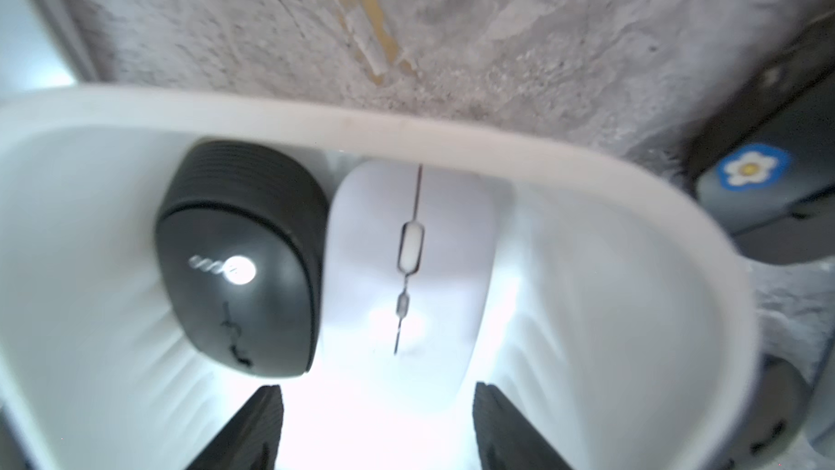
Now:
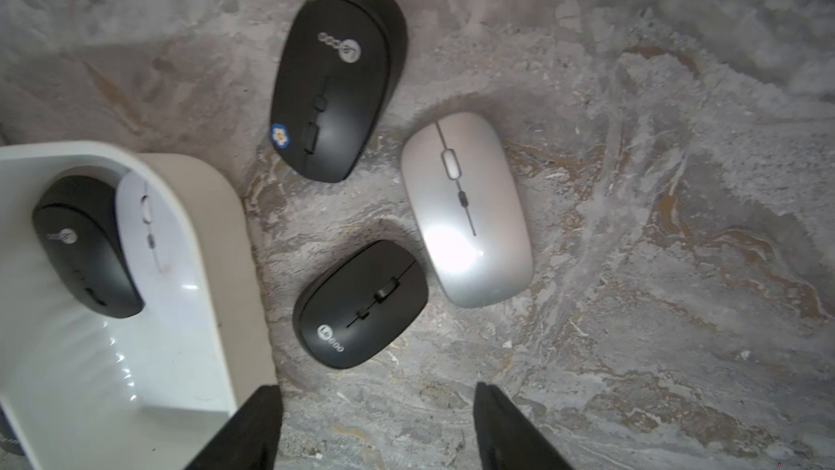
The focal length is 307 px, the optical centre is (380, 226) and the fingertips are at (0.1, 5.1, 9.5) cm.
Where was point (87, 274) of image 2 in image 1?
[245, 329]
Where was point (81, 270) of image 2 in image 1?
[240, 324]
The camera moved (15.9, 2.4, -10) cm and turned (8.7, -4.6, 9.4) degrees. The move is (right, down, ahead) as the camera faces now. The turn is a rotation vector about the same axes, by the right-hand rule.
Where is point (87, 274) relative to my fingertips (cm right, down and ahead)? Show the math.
In image 1: (245, 329)
Lens distortion: small
Corrected for the turn = (245, 329) rotated by (-8.7, 4.6, -9.4) degrees = (288, 400)
Shift in x = 288 − 87 = 201 px
Pixels from centre = 288 − 380 = -92 px
Depth = (focal length × move right − pixels from centre × move ahead) / shift = (307 × 15.9 − (-92) × (-10)) / 201 = (4881.3 − 920) / 201 = 3961.3 / 201 = 19.7 cm
Right of the camera ≈ -18.8 cm
Down from the camera ≈ 2.9 cm
From the fingertips = (right, down, depth) − fingertips = (-18.8, 2.9, 19.7) − (0.1, 5.1, 9.5) = (-18.9, -2.2, 10.2) cm
Between the fingers? no
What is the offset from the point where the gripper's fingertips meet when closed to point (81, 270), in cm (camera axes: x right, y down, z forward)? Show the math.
In image 1: (240, 324)
Lens distortion: small
Corrected for the turn = (240, 324) rotated by (-8.7, 4.6, -9.4) degrees = (283, 395)
Shift in x = 283 − 81 = 202 px
Pixels from centre = 283 − 380 = -97 px
Depth = (focal length × move right − pixels from centre × move ahead) / shift = (307 × 15.9 − (-97) × (-10)) / 202 = (4881.3 − 970) / 202 = 3911.3 / 202 = 19.4 cm
Right of the camera = (x − centre x) × depth / focal length = (81 − 380) × 19.4 / 307 = -18.9 cm
Down from the camera = (y − centre y) × depth / focal length = (270 − 226) × 19.4 / 307 = 2.8 cm
From the fingertips = (right, down, depth) − fingertips = (-18.9, 2.8, 19.4) − (0.1, 5.1, 9.5) = (-19.0, -2.3, 9.9) cm
Between the fingers? no
